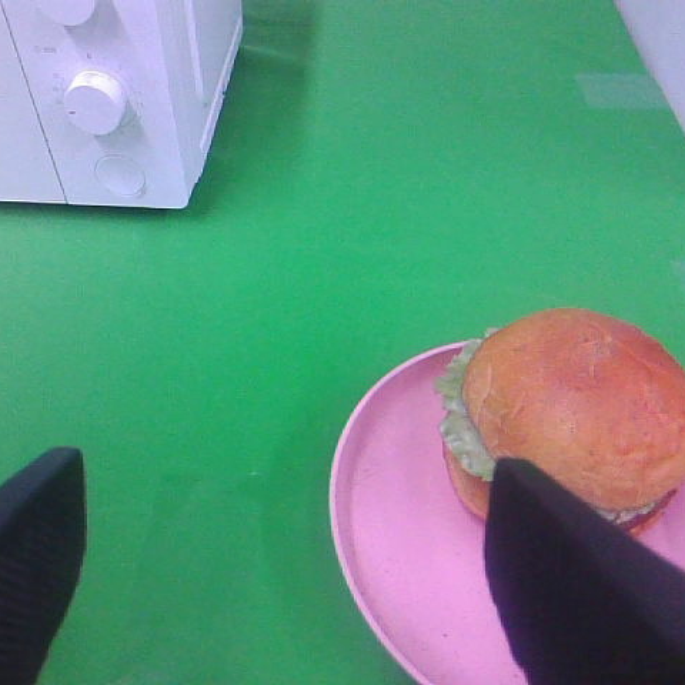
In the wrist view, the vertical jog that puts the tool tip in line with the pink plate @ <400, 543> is 16 centimetres down.
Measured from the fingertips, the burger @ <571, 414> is 22 centimetres away.
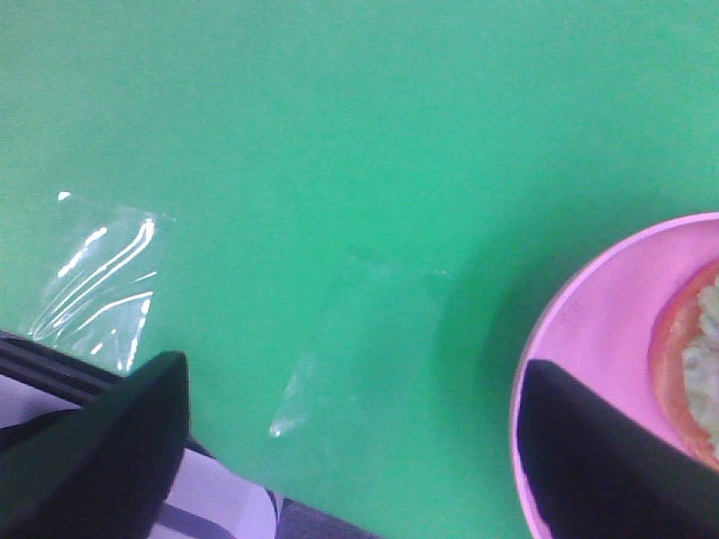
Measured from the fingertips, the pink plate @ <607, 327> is 20 centimetres away.
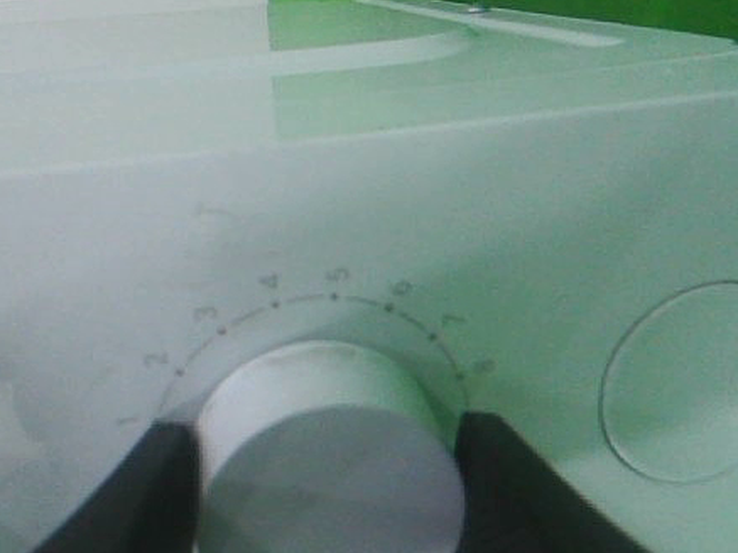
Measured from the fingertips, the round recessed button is 6 centimetres away.
